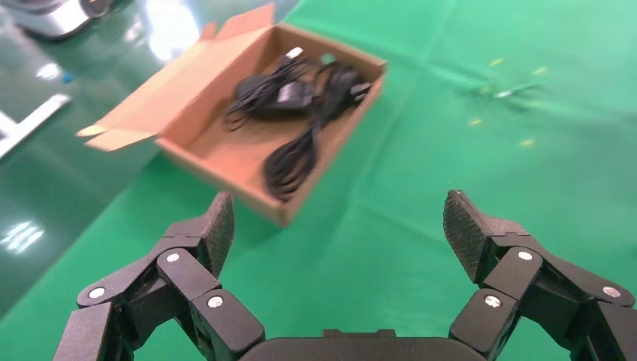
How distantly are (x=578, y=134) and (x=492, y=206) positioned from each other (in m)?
0.17

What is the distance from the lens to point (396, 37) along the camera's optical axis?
51.1 cm

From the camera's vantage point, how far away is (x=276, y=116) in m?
0.43

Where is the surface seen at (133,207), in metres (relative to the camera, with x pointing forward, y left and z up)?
(0.380, 0.218, -0.027)

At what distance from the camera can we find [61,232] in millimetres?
1211

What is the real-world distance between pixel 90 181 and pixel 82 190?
0.150 ft

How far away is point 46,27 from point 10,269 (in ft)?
4.22

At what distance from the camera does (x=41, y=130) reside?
144.4 cm

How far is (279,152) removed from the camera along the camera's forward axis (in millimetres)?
396

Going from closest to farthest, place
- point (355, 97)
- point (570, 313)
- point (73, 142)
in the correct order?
point (570, 313)
point (355, 97)
point (73, 142)

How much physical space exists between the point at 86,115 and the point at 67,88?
225 millimetres

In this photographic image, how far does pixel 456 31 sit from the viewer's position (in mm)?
512

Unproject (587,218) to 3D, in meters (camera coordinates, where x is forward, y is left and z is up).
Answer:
(0.348, -0.288, -0.036)

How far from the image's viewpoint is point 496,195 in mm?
366

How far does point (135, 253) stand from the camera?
1.153ft

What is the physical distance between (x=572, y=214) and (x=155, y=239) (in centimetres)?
45.5

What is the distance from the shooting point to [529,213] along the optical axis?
0.35 metres

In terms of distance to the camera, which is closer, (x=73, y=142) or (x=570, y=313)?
(x=570, y=313)

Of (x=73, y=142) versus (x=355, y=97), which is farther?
(x=73, y=142)

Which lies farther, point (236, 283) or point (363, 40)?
point (363, 40)

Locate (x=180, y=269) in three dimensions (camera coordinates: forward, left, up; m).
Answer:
(0.102, 0.043, -0.027)

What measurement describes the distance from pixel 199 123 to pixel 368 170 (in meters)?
0.22

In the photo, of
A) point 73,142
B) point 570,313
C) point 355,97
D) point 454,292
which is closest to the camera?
point 570,313
